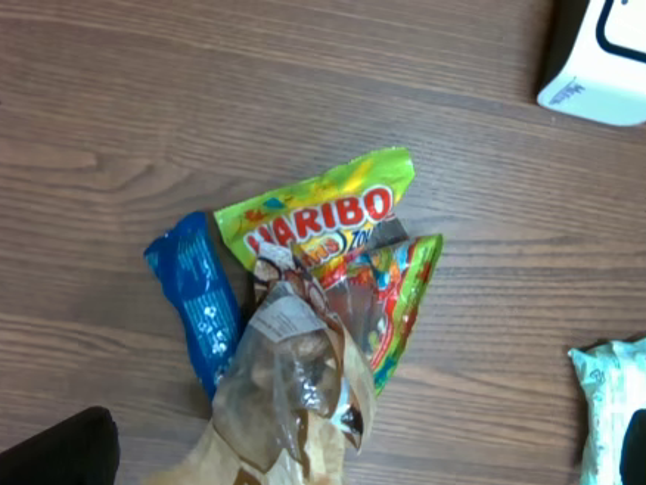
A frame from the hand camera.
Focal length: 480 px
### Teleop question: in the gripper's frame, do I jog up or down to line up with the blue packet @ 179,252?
down

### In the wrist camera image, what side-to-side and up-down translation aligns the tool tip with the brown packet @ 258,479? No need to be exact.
left: 6 cm / down: 16 cm

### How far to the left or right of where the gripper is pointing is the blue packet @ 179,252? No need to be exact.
left: 12 cm

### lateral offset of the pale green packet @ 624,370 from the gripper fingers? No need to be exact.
right: 20 cm

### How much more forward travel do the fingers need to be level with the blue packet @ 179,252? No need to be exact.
20 cm

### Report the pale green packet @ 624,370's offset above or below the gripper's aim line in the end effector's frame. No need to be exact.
down: 16 cm

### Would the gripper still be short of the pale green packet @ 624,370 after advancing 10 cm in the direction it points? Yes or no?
yes

